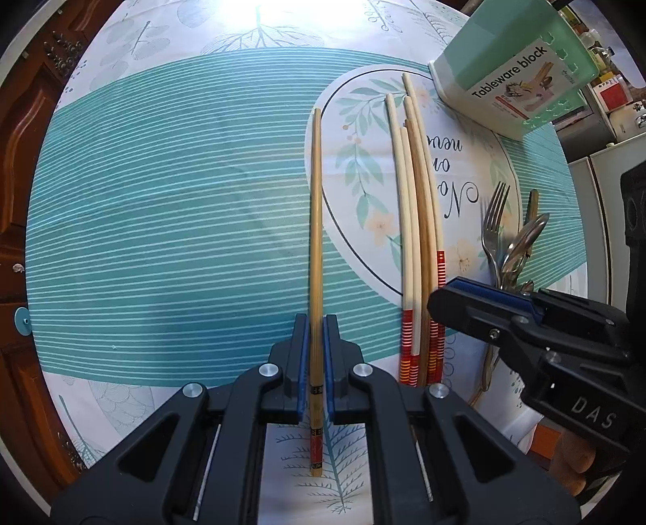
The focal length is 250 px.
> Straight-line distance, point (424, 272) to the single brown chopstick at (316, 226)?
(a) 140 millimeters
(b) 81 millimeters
b
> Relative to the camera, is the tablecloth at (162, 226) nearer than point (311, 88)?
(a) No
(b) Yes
b
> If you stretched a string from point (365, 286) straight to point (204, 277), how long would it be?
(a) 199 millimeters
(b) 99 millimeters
b
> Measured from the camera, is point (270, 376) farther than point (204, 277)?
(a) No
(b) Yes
a
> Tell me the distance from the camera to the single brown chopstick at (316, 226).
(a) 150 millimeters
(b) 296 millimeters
a
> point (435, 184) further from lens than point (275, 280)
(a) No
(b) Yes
b
